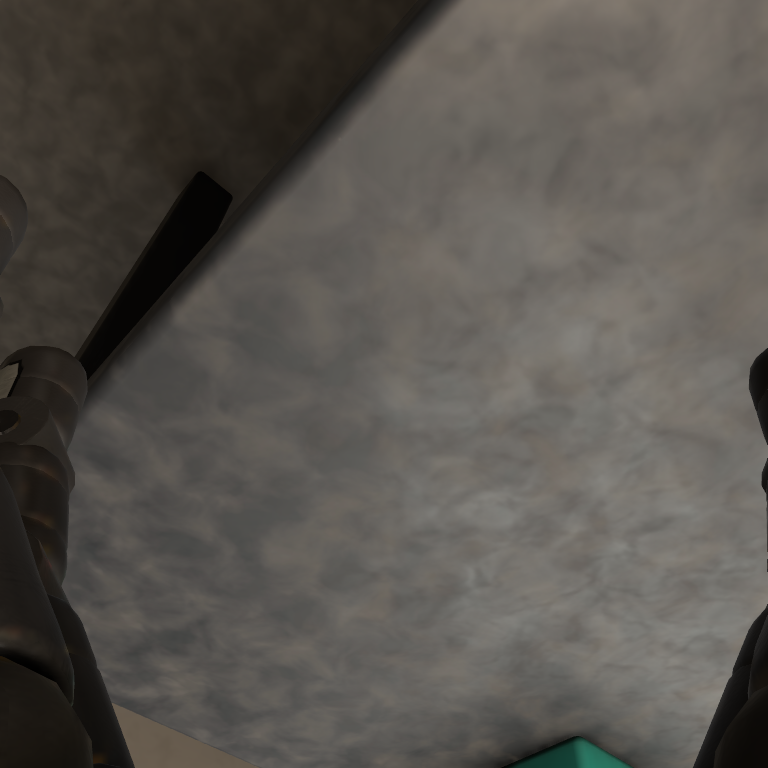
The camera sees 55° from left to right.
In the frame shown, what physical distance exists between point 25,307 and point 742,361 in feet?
4.20

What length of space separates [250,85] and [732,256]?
2.931ft

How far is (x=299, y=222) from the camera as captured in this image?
1.288ft

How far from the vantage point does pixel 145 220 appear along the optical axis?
1.24 m

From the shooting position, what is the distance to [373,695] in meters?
0.68

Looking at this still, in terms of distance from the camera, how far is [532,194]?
37.9 cm

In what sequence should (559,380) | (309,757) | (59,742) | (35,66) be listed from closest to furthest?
(59,742)
(559,380)
(309,757)
(35,66)

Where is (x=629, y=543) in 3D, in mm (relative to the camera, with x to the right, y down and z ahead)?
(181, 118, 539)

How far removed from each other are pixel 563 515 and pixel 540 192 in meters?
0.25

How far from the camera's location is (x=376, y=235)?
0.40 meters

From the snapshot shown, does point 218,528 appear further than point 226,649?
No

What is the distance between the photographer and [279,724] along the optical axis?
715mm

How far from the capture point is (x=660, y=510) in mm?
517

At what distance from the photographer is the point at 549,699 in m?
0.67

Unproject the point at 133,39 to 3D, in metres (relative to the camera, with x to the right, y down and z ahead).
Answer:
(-0.367, -0.505, 1.069)

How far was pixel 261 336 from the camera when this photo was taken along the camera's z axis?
43.8 centimetres

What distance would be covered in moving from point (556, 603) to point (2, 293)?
1180 mm

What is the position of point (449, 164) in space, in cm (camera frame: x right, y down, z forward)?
(3.3, -11.1, 37.1)

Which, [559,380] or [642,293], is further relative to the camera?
[559,380]

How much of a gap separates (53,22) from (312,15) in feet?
1.24

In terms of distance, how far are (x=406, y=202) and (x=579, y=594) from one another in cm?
35.5

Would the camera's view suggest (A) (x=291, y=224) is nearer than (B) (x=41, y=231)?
Yes

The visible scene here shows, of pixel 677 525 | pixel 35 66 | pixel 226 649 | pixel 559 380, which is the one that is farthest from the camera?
pixel 35 66
